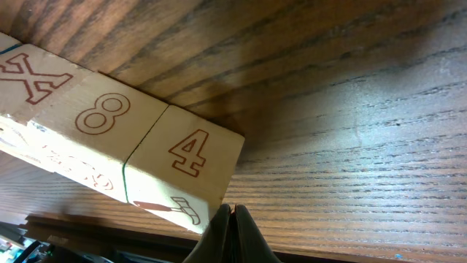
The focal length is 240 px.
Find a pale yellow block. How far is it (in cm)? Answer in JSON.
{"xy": [182, 161], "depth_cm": 7.7}
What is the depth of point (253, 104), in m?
0.08
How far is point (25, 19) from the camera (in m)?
0.08
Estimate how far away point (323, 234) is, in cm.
12.1
